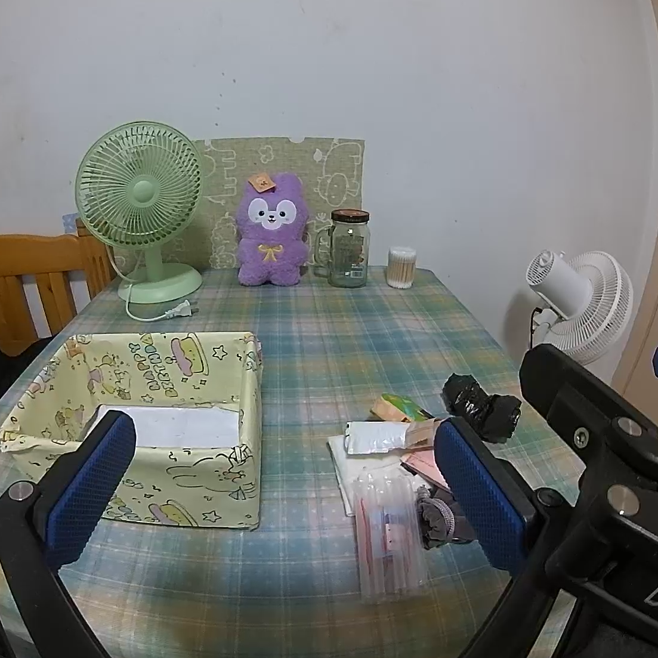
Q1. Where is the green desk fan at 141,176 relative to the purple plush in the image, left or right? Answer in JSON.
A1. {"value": "left"}

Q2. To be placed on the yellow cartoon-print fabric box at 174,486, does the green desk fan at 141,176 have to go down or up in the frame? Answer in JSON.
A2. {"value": "down"}

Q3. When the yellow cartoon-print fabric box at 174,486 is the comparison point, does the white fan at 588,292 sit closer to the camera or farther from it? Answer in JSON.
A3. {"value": "farther"}

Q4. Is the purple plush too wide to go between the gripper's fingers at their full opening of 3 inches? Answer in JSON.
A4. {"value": true}

